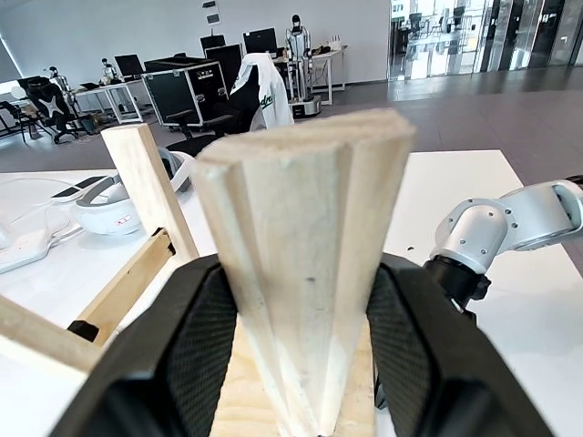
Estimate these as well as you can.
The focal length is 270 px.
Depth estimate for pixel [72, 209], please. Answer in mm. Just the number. 542
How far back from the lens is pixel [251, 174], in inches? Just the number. 2.4
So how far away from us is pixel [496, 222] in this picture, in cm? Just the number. 25.4
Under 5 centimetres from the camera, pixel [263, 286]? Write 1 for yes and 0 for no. 0
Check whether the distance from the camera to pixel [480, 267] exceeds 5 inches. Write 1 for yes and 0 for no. 1
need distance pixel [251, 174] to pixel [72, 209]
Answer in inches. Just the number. 25.5
